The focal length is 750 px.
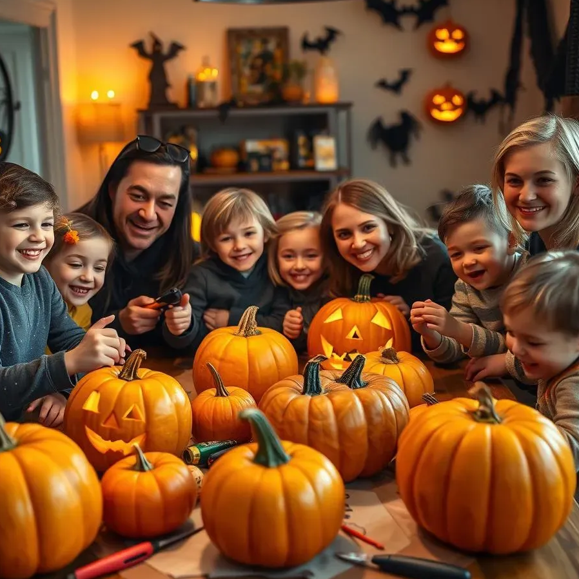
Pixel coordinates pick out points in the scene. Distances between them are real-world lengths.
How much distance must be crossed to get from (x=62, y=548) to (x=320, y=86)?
571 centimetres

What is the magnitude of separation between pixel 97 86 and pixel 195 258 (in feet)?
15.2

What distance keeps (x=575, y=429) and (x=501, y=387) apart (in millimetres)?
541

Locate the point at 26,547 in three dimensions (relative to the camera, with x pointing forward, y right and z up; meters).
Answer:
(1.03, -0.36, -0.36)

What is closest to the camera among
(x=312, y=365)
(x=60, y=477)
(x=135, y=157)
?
(x=60, y=477)

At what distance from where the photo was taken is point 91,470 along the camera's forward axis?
1139 millimetres

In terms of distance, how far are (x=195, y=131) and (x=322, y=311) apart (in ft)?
15.3

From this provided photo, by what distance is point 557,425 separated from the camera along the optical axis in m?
1.35

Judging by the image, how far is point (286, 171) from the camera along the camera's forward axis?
6.31m

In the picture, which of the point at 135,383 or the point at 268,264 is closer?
the point at 135,383

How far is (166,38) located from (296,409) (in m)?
5.93

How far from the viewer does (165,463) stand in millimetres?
1225

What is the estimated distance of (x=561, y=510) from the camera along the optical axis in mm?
1126

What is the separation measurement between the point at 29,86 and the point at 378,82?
9.77 ft

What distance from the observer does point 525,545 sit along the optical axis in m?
1.12

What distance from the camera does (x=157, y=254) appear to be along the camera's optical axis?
255 centimetres

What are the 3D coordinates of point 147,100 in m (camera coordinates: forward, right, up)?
(6.68, -1.28, 1.70)

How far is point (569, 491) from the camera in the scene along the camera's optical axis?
3.75 feet

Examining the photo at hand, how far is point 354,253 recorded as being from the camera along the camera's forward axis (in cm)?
226

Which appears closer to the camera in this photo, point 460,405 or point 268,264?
point 460,405

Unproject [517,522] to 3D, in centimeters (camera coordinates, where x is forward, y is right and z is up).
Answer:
(110, 33, -34)

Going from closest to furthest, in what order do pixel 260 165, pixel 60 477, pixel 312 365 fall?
1. pixel 60 477
2. pixel 312 365
3. pixel 260 165

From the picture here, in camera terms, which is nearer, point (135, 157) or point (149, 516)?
point (149, 516)
